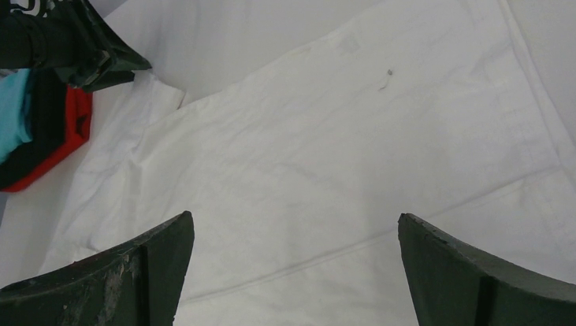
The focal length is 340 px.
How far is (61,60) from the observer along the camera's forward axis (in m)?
0.428

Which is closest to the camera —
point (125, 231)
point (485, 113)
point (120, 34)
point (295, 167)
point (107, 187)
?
point (485, 113)

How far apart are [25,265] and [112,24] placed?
17.70 inches

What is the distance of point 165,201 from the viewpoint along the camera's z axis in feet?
1.352

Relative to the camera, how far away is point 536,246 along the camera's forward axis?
199 millimetres

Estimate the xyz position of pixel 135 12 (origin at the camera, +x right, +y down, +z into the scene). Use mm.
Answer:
(-267, -263, 615)

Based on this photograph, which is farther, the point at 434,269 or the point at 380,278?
the point at 380,278

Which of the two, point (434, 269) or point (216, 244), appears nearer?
point (434, 269)

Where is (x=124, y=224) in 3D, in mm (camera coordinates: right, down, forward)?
(-211, 79, 446)

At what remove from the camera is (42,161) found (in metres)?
0.584

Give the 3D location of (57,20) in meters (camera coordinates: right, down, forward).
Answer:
(-0.280, -0.174, 0.430)

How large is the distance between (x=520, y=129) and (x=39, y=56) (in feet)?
1.589

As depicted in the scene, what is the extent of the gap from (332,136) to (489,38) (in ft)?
0.475

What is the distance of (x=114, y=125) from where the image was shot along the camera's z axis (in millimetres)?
537

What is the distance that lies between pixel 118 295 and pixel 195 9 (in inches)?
19.58

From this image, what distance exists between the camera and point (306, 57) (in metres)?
0.355

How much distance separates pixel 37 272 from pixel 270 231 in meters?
0.450

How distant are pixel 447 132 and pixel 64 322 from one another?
25.2 cm

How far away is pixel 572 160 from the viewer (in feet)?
0.664

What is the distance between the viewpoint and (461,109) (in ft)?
0.822

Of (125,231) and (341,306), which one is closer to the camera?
(341,306)

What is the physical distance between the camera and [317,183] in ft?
0.987

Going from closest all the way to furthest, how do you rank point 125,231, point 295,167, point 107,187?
point 295,167
point 125,231
point 107,187
